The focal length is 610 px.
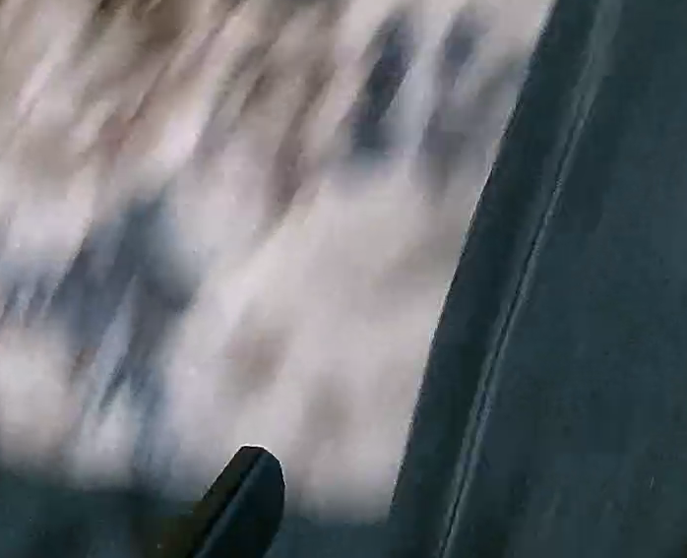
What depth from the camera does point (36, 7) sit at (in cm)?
26.0

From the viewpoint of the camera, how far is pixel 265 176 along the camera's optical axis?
0.221 metres

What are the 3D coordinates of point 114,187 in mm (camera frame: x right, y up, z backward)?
(-99, 37, -242)

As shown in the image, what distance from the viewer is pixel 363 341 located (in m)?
0.210

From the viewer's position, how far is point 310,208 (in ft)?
0.708

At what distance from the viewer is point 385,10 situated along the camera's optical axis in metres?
0.207

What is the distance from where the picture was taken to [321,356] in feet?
0.708

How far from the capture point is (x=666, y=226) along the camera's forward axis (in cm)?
17.3

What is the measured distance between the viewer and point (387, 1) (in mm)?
207

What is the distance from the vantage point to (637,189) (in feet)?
0.580

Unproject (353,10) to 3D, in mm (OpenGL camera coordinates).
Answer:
(0, 99, -211)
